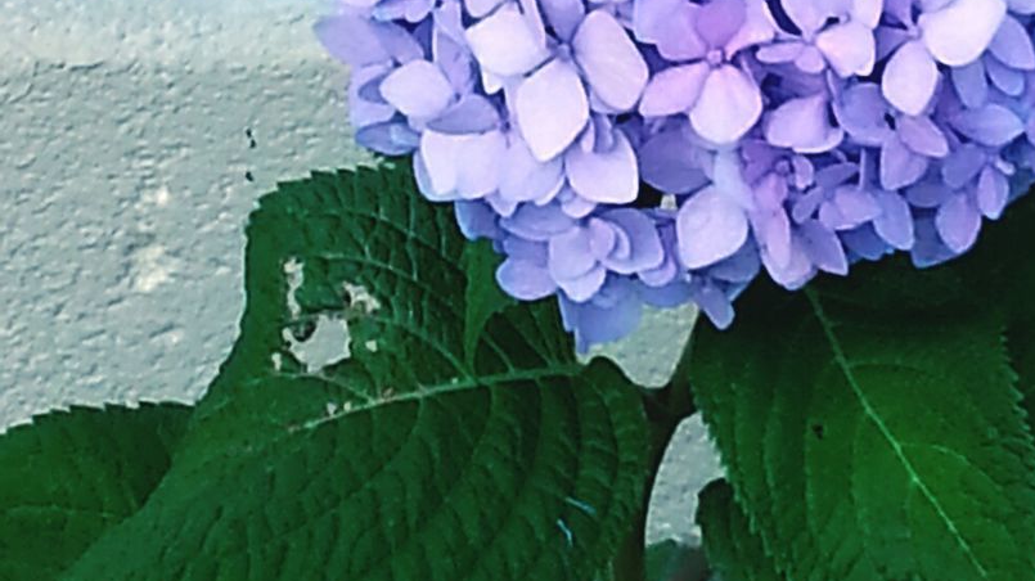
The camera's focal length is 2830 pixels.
what depth is the white petal located at 550,109 at
Use a full sentence. Seen from the camera, the white petal located at 550,109 lies at a depth of 0.503 metres.
will need to grip the white petal located at 550,109, how wide is it
Use a full sentence. Measured across, the white petal located at 550,109 comes to 0.018 metres.
From where this photo was taken, how far away is the large green leaf located at 388,445? Use a full sentence. The range from the camera to the large green leaf located at 388,445 is 0.563 metres.
